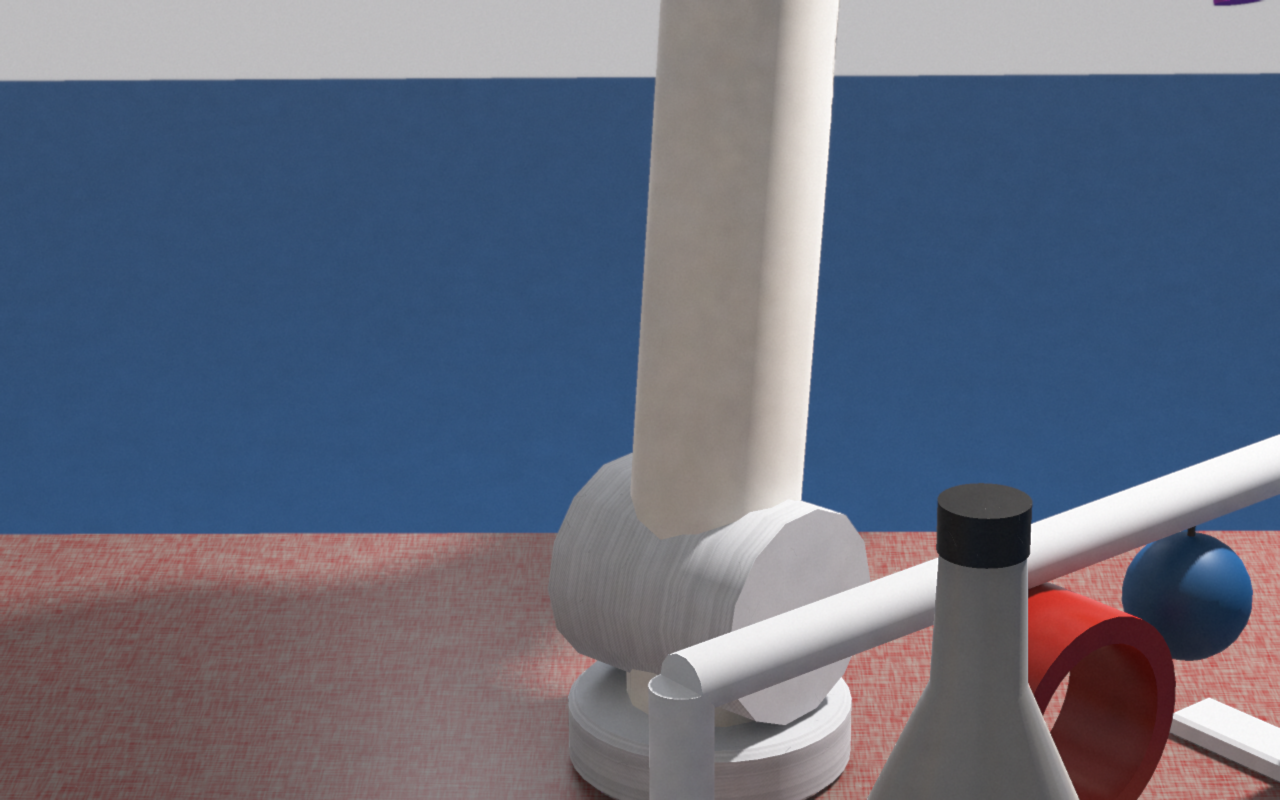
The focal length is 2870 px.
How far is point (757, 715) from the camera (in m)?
1.33
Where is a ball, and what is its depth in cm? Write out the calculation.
Position in the image: (1190, 593)
Edges: (1144, 547), (1236, 637)
Size in pixels = √((1236 - 1144)² + (637 - 547)²) = 129 px
True size ≈ 5.5 cm
Depth = focal length · true size / size in pixels = 2870 · 5.5 / 129 = 122.4 cm
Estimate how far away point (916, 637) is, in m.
1.53
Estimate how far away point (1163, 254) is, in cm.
437.1
